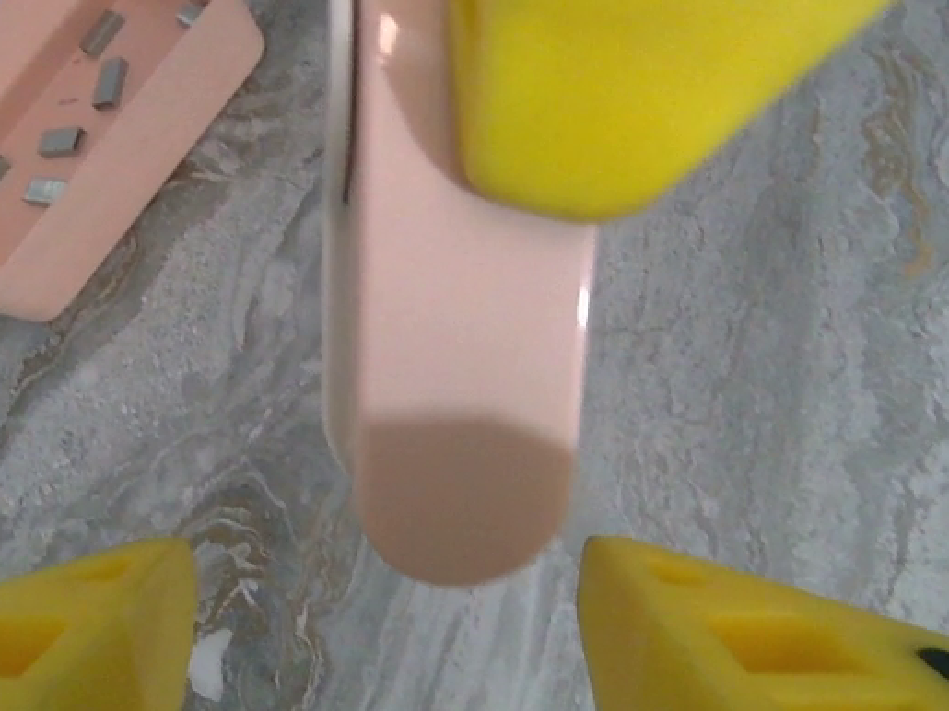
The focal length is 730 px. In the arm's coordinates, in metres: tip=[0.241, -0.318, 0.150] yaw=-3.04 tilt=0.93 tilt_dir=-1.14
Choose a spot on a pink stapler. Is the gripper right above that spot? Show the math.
Pink stapler: pixel (450, 343)
Spot straight below the gripper: (576, 601)
Error right in the picture ≈ 0.020 m (measured in the arm's xy plane; from this camera angle, the point appears left of the landing spot)
Error up in the picture ≈ 0.018 m
Picture right, in the arm's axes = (cos(yaw), sin(yaw)) = (cos(-3.04), sin(-3.04)) = (-0.995, -0.101)
Picture up, in the arm's axes = (-sin(yaw), cos(yaw)) = (0.101, -0.995)
Move = error right · picture right + error up · picture up = 0.020 · (-0.995, -0.101) + 0.018 · (0.101, -0.995) = (-0.018, -0.020) m
Target = tip + move = (0.241, -0.318) + (-0.018, -0.020) = (0.223, -0.338) m
Distance to move = √((-0.018)² + (-0.020)²) = 0.027 m
Lined up (within 0.02 m)? 0.027 ≥ 0.02, so no
